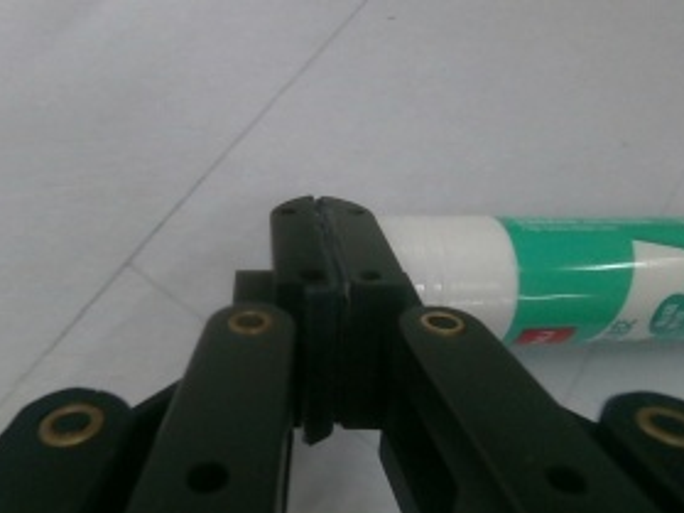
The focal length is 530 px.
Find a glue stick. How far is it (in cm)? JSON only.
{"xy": [562, 281], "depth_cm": 9.6}
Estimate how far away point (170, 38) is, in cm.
13.3
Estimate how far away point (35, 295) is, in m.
0.11
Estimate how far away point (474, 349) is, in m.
0.07
